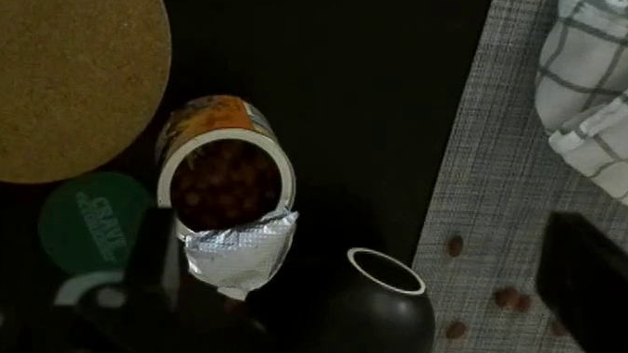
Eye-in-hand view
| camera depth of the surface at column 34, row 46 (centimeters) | 39.0 |
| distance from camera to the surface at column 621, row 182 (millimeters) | 496 |
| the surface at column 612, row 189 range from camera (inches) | 19.6 |
